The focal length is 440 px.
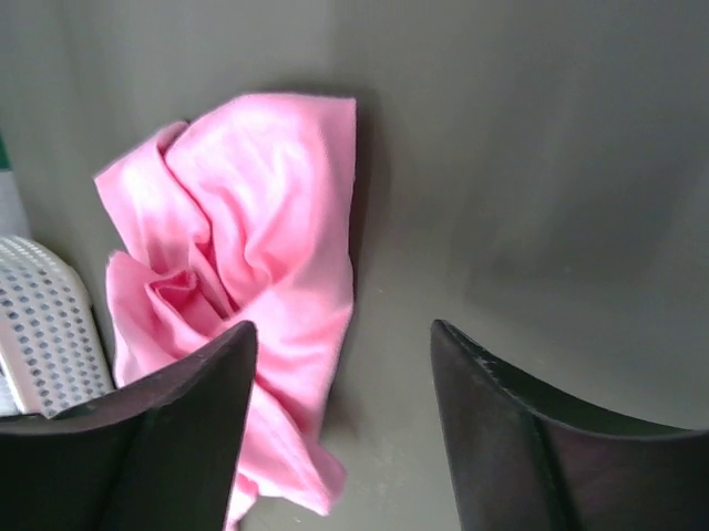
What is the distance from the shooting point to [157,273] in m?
0.26

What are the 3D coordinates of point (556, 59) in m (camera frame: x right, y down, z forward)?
(0.055, -0.057, 0.116)

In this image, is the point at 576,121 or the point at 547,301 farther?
the point at 547,301

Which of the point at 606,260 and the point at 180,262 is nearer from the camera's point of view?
the point at 606,260

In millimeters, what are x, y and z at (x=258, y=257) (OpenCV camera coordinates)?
(-43, -5, 197)

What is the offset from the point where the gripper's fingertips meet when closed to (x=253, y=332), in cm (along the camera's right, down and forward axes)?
(-2.9, 0.0, -0.9)

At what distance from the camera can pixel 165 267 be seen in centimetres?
25.9

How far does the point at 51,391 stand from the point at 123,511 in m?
0.44

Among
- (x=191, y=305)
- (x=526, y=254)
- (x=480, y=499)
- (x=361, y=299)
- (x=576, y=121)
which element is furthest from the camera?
(x=191, y=305)

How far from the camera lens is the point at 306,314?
0.19 m

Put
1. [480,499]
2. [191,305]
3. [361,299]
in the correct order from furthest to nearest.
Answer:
[191,305], [361,299], [480,499]

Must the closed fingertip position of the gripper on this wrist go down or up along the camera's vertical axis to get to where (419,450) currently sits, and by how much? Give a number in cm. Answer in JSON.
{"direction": "down", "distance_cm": 6.4}

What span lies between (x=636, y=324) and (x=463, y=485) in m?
0.07

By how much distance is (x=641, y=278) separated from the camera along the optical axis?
120mm

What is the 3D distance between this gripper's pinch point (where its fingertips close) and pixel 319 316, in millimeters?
40

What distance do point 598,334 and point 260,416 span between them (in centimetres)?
15.4

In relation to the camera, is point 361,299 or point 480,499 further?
point 361,299

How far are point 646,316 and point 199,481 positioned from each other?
124 millimetres

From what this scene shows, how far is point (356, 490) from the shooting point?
0.24 metres

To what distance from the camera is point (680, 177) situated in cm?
10.8

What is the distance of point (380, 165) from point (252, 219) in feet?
0.23

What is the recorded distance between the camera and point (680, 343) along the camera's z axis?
0.12 m

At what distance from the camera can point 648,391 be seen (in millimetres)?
129

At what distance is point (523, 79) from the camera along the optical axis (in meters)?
0.12

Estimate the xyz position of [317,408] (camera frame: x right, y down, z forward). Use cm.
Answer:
(-1.8, 6.9, 21.4)

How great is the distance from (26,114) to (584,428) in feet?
1.61

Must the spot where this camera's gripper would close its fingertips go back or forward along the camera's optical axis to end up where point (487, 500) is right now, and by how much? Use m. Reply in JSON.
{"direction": "back", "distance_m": 0.059}
